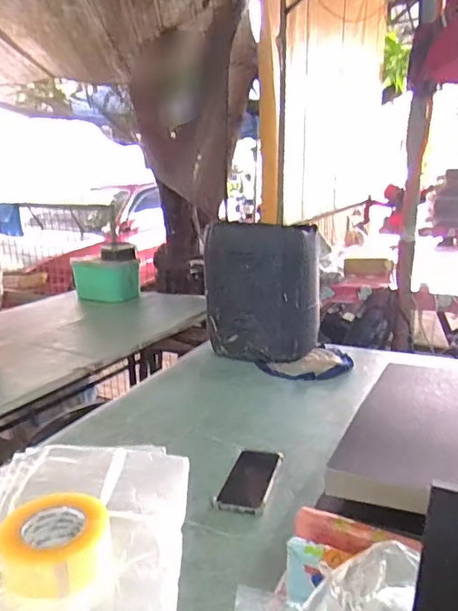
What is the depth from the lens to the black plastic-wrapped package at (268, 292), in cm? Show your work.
Opposite edges: (263, 223), (263, 362)
Real size across the view ≈ 38.6 cm
Size in pixels = 362 - 223 = 139 px
Focal length ≈ 530 px
Distance = focal length · real size / size in pixels = 530 · 38.6 / 139 = 147.2 cm
